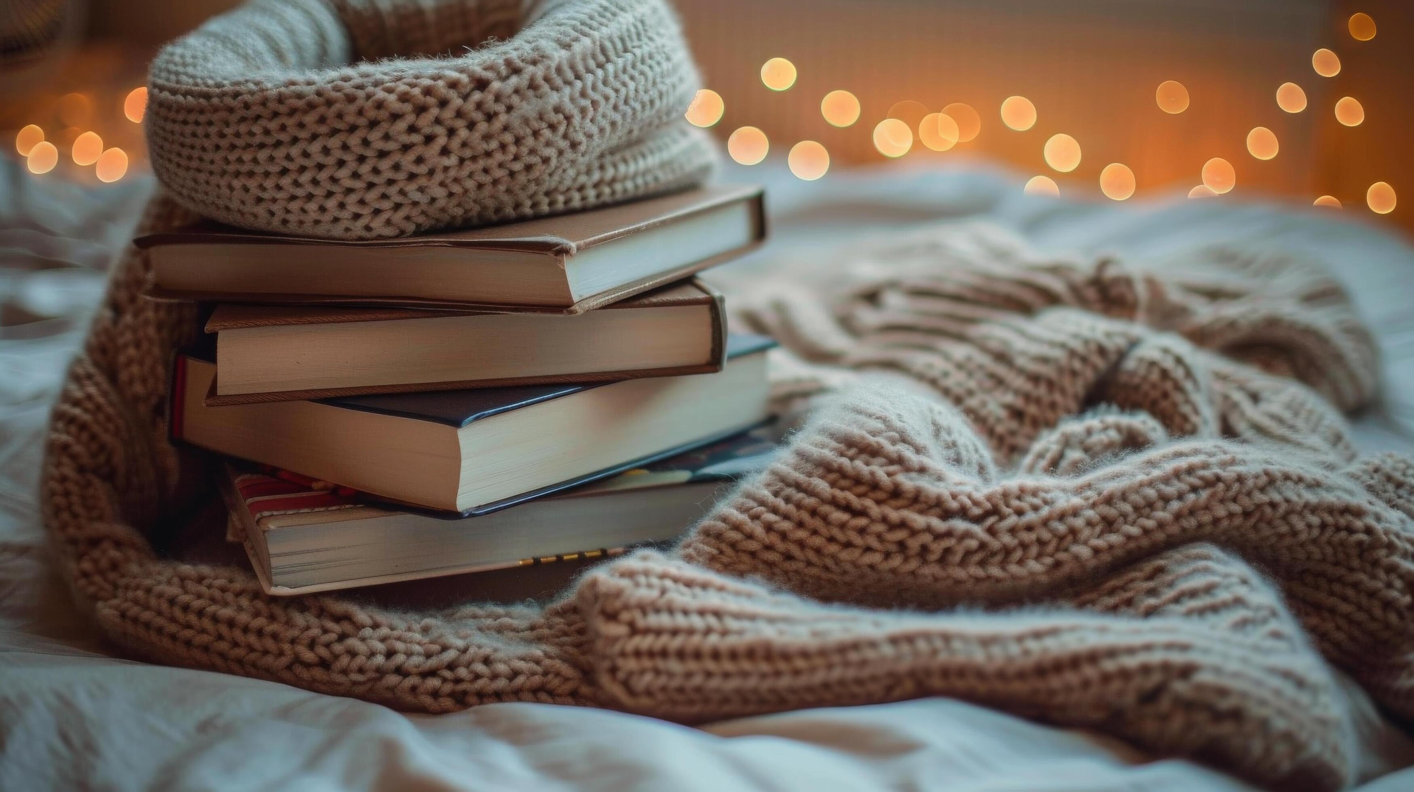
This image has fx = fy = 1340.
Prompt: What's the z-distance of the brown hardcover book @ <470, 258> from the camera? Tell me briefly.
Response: 49.3 cm from the camera.

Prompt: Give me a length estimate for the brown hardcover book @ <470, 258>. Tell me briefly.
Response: around 23.2 cm

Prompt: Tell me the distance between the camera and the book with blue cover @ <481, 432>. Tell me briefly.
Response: 47.7 cm or so.

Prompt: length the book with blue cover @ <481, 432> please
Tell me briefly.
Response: I'd guess 22.3 cm.

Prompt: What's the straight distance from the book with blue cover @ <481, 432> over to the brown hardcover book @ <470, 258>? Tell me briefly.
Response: That's roughly 6.6 cm.

